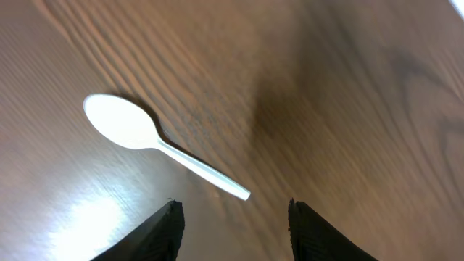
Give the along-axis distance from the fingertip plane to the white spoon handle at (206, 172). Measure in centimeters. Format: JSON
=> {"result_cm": 11.9}
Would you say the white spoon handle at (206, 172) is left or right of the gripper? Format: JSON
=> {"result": "left"}
